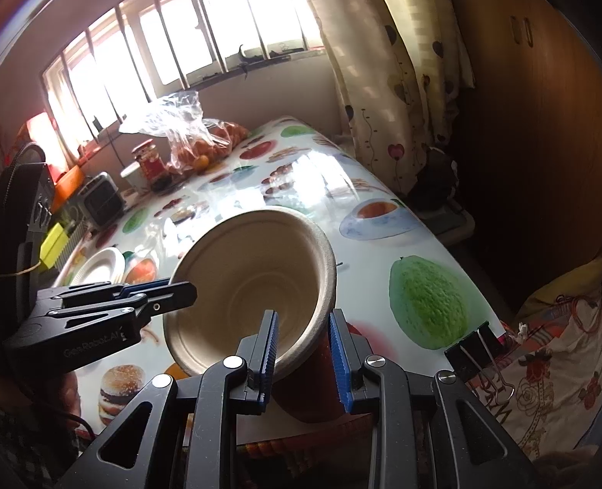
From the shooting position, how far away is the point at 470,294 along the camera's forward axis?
16.8 centimetres

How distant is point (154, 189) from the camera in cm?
52.7

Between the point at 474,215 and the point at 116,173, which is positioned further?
the point at 474,215

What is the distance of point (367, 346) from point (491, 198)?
939mm

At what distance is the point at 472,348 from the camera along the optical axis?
0.445 ft

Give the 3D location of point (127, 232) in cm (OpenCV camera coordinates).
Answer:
(-37.9, -3.1, 41.7)

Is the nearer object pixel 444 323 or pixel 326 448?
pixel 326 448

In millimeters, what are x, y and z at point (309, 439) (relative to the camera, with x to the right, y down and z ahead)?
(6, 137, 125)

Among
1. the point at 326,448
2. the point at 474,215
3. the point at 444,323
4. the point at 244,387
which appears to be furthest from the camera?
the point at 474,215

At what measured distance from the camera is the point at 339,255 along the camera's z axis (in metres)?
0.233

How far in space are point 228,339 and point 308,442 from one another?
100mm

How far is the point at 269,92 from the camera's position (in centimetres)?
66.2

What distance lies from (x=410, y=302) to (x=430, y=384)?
0.405ft

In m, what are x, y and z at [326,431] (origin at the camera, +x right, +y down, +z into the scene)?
(0.018, 0.130, 0.126)

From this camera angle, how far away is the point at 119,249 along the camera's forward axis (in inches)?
14.86

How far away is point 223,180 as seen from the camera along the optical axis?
44.7cm

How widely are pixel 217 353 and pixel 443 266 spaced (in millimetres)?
207

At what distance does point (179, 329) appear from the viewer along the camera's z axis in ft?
0.474

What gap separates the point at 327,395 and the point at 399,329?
74 mm

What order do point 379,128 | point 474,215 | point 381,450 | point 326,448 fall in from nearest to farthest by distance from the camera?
point 381,450
point 326,448
point 379,128
point 474,215

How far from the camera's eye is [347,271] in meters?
0.217

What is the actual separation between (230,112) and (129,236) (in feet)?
1.692

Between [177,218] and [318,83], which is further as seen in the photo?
[318,83]
